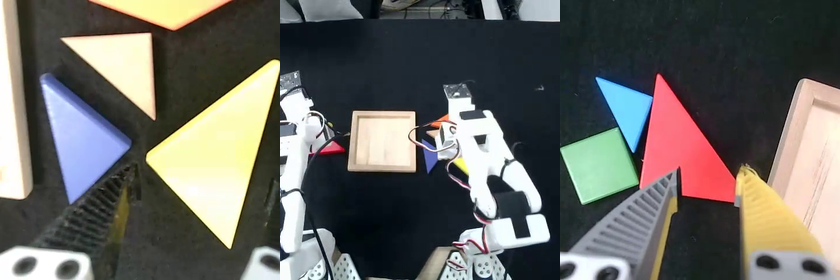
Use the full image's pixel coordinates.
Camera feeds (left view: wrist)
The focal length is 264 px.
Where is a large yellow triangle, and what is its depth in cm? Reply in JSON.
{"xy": [218, 158], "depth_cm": 12.5}
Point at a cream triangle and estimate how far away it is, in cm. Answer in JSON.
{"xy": [122, 65], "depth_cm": 10.7}
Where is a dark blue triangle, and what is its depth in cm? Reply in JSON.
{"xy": [81, 140], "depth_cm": 12.2}
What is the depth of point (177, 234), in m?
0.149
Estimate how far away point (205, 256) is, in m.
0.155
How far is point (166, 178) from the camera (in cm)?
13.0
